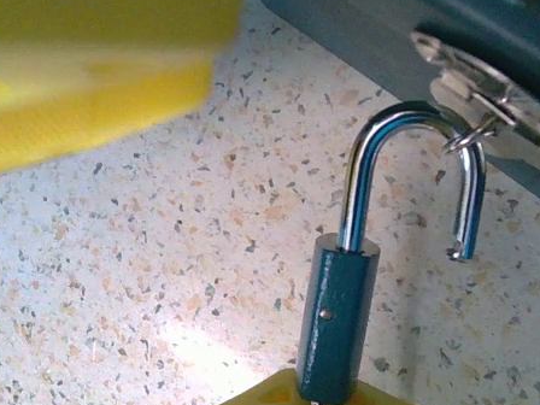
[INFO] estimated depth of the spot at (42,350): 15.7 cm
[INFO] estimated depth of the silvery hasp near (492,106): 5.7 cm
[INFO] estimated depth of the spot at (35,341): 15.8 cm
